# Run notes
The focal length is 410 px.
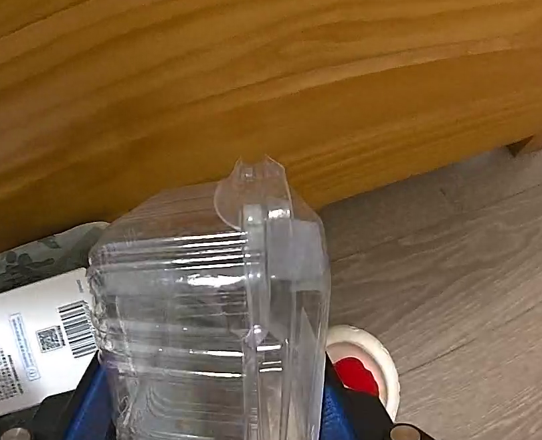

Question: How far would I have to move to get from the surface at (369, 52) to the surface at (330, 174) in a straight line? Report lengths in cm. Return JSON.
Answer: {"estimate_cm": 12.5}

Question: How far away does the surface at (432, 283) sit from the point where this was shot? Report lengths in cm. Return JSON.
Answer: {"estimate_cm": 44.1}

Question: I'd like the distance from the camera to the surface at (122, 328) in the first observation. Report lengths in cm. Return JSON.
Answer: {"estimate_cm": 9.5}

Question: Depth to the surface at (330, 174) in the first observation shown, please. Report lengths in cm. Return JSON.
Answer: {"estimate_cm": 30.9}

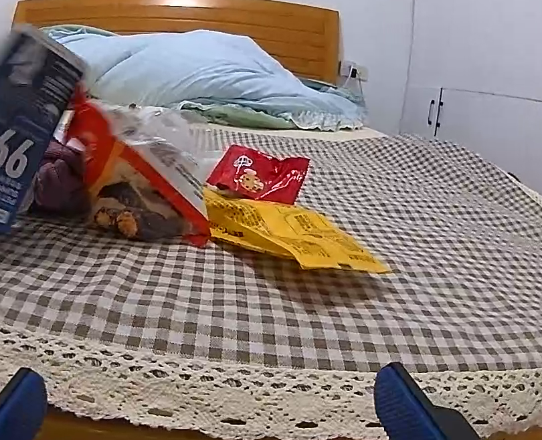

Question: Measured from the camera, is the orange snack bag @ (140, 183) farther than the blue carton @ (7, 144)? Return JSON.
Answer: {"estimate": true}

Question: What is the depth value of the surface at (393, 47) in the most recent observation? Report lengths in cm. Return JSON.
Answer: {"estimate_cm": 213.3}

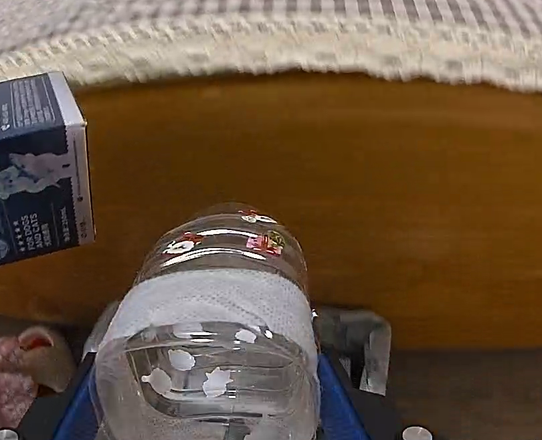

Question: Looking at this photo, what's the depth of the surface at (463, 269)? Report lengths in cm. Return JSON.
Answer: {"estimate_cm": 23.8}

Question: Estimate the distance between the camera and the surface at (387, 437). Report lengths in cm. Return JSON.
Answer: {"estimate_cm": 7.7}

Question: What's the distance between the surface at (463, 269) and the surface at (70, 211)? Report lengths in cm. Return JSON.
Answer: {"estimate_cm": 22.1}

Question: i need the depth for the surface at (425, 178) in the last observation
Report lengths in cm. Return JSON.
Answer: {"estimate_cm": 18.5}

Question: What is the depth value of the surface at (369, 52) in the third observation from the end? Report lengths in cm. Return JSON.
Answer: {"estimate_cm": 19.6}

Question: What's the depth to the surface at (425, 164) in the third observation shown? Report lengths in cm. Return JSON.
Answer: {"estimate_cm": 17.8}

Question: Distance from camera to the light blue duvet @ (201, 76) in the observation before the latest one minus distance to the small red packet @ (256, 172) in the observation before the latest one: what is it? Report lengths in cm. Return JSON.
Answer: {"estimate_cm": 80.2}

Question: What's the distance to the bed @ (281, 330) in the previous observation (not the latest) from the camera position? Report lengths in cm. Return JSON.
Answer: {"estimate_cm": 19.1}

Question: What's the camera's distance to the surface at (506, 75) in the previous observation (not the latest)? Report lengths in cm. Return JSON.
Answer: {"estimate_cm": 129.4}

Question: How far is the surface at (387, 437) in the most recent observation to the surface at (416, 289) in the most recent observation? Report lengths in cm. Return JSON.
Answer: {"estimate_cm": 20.0}

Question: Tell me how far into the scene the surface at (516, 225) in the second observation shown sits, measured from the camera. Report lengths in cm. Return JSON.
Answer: {"estimate_cm": 46.8}

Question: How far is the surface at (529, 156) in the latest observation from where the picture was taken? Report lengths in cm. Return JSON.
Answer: {"estimate_cm": 16.2}

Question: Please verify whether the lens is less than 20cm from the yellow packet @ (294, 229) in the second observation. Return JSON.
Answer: {"estimate": false}

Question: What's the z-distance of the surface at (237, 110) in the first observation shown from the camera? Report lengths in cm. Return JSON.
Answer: {"estimate_cm": 20.5}

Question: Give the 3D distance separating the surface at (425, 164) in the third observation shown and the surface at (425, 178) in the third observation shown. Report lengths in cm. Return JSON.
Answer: {"estimate_cm": 0.9}

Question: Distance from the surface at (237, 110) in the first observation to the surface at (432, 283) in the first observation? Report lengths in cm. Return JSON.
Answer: {"estimate_cm": 33.4}

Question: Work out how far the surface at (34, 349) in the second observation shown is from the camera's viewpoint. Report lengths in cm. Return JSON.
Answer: {"estimate_cm": 15.1}

